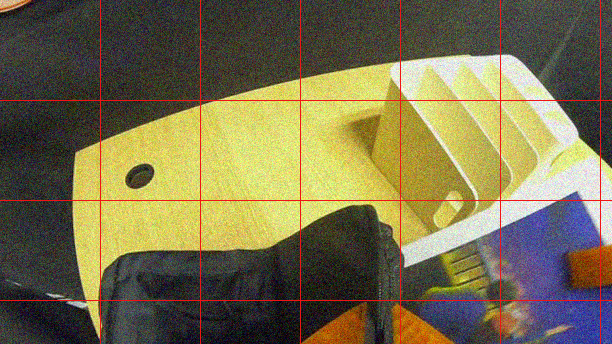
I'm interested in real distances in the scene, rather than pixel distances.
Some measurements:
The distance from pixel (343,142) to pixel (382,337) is 480 mm.
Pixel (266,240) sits 422 mm from the camera.
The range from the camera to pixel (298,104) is 625 mm.
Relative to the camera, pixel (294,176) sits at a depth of 502 mm.
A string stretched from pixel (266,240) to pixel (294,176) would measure 133 mm.
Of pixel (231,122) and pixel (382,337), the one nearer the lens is pixel (382,337).
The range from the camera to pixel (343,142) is 560 mm.
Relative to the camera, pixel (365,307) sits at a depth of 127 mm.
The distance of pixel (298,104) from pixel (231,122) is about 145 mm.
